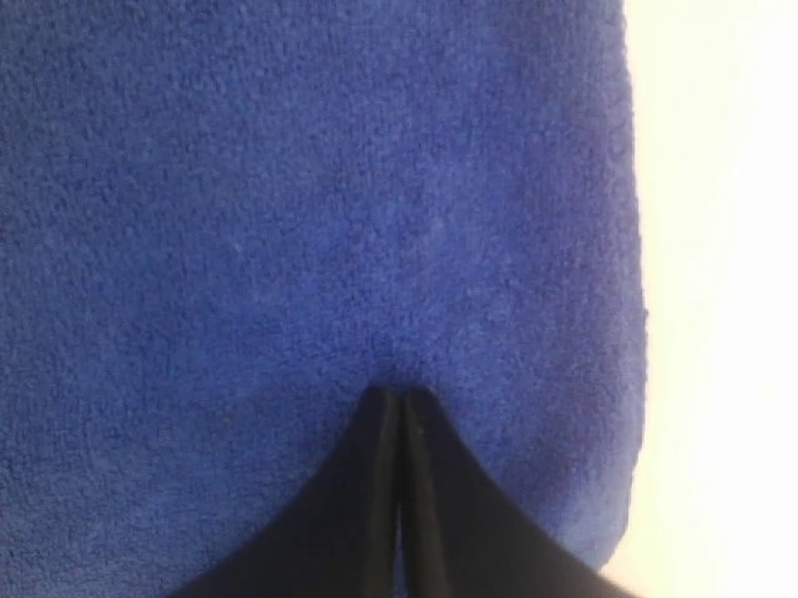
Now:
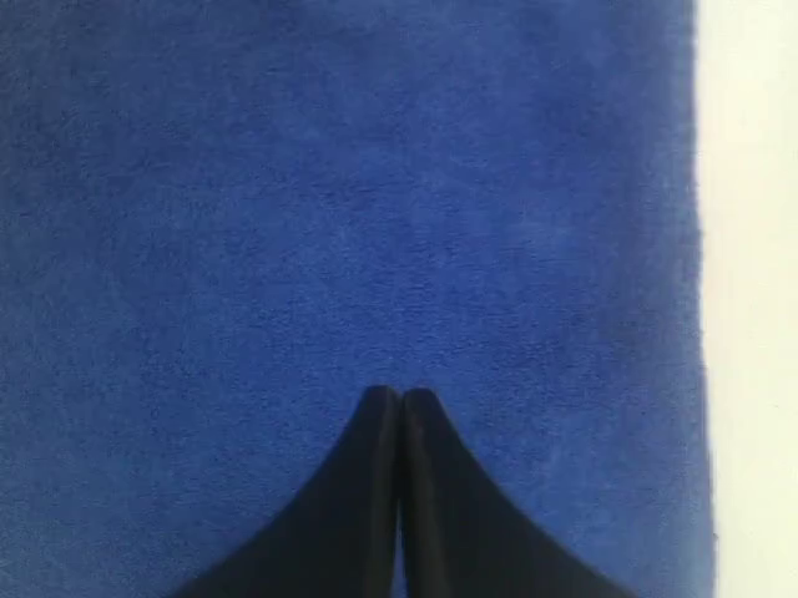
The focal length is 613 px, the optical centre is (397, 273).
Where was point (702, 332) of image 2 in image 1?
[625, 20]
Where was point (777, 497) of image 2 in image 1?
[717, 253]
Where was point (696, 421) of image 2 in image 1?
[621, 152]
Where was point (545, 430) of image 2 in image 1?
[424, 186]
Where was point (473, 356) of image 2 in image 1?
[309, 77]
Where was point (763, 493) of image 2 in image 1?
[701, 250]
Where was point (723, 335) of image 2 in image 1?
[652, 25]
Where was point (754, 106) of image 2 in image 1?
out of view
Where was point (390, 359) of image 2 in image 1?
[177, 90]
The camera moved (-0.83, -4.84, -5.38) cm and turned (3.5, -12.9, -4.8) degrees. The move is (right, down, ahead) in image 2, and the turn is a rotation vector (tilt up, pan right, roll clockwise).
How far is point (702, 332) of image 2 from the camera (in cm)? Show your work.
Same point in image 1: (625, 20)
Lens distortion: small
Without the rotation = (625, 20) rotated by (-3.5, 12.9, 4.8) degrees = (814, 63)
Disparity in y = 63 - 332 = -269 px
Pixels from centre = 63 - 273 = -210 px
Depth = (focal length * move down - pixels from centre * move ahead) / disparity = (613 * (-4.84) - (-210) * (-5.38)) / (-269) = (-2966.92 - 1129.8) / (-269) = -4096.72 / (-269) = 15.2 cm
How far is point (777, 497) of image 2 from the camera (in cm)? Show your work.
Same point in image 1: (717, 253)
Lens distortion: small
Without the rotation = (717, 253) rotated by (-3.5, 12.9, 4.8) degrees = (919, 328)
Disparity in y = 328 - 497 = -169 px
Pixels from centre = 328 - 273 = 55 px
Depth = (focal length * move down - pixels from centre * move ahead) / disparity = (613 * (-4.84) - 55 * (-5.38)) / (-169) = (-2966.92 - (-295.9)) / (-169) = -2671.02 / (-169) = 15.8 cm
